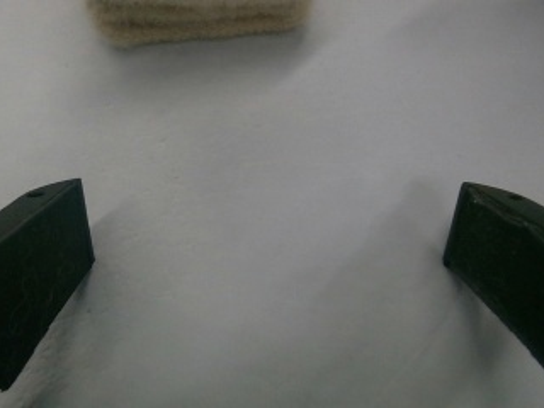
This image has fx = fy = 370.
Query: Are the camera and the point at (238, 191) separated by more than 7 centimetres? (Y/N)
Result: Y
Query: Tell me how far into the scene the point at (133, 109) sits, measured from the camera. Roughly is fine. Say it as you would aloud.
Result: Eleven centimetres
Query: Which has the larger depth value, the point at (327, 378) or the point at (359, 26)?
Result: The point at (359, 26)
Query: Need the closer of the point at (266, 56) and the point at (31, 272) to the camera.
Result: The point at (31, 272)
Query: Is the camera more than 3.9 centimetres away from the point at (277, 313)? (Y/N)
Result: Y
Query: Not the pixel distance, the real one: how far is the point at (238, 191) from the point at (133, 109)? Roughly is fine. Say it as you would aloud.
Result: Four centimetres
